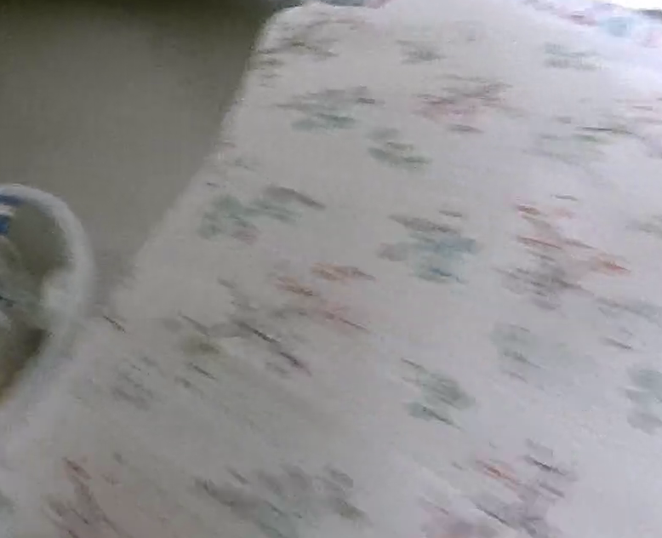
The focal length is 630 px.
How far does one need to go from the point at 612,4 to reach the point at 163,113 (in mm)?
687

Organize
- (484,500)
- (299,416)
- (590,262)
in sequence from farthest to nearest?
(590,262) → (299,416) → (484,500)

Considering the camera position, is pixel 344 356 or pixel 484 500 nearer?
pixel 484 500

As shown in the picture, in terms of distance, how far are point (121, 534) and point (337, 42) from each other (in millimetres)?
307

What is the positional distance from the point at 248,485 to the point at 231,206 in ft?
0.453

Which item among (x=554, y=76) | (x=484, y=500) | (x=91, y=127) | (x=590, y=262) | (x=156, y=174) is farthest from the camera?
(x=91, y=127)

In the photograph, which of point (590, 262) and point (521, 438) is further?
point (590, 262)

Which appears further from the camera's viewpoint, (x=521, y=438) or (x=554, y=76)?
(x=554, y=76)

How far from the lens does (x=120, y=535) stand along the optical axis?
0.659ft

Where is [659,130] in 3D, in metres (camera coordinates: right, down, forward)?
(0.176, -0.081, 0.305)

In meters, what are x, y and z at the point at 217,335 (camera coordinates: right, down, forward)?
(-0.046, 0.026, 0.251)

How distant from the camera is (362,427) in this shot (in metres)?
0.220

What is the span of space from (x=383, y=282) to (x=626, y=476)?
122mm

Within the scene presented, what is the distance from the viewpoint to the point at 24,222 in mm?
358

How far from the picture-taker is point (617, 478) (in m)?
0.196

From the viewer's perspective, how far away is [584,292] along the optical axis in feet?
0.808

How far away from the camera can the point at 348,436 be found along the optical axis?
21.8cm

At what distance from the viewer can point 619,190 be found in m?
0.280

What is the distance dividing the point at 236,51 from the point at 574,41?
0.734 meters

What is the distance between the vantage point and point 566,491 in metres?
0.196

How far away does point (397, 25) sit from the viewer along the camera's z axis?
381mm

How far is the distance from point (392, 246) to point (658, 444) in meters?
0.135

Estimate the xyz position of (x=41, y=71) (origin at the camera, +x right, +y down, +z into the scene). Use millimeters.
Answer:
(-528, -392, 1070)
